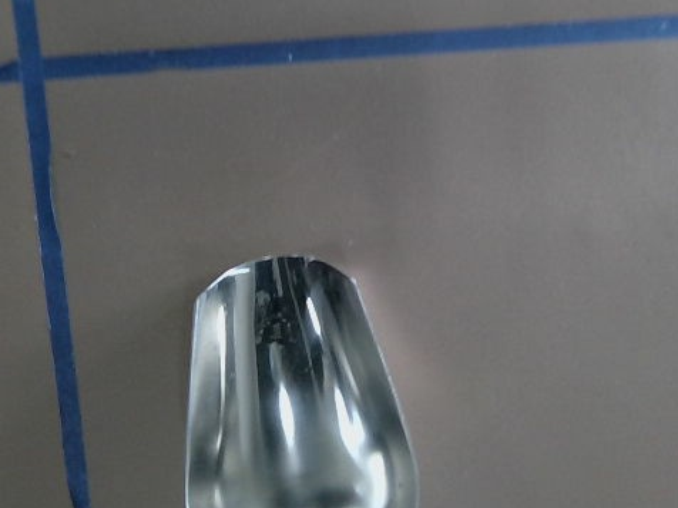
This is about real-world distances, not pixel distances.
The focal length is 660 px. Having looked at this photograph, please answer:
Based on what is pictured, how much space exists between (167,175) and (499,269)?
0.160 m

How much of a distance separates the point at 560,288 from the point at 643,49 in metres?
0.116

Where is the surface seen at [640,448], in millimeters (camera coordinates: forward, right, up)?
(321, 149, -97)

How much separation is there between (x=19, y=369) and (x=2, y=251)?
0.055 meters

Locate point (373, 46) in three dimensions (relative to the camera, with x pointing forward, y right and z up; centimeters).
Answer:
(30.2, 1.6, 9.4)

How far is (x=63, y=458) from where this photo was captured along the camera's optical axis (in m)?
0.310

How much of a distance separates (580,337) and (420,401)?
83mm

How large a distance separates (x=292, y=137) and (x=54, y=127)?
0.106 meters

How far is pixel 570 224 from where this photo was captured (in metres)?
0.311

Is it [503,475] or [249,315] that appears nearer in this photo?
[249,315]

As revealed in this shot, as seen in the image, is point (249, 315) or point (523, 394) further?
point (523, 394)

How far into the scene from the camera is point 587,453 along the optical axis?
1.049 ft

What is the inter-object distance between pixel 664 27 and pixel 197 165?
8.81 inches

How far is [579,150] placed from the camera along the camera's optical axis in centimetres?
30.9

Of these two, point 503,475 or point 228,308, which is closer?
point 228,308

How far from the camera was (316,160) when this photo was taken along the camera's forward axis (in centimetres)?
30.4

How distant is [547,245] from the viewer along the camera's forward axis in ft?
1.022

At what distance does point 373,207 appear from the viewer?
307 millimetres

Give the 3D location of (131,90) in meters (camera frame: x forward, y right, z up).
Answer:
(0.299, -0.093, 0.073)

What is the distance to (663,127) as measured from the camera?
310 mm

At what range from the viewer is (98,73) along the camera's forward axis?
298 millimetres
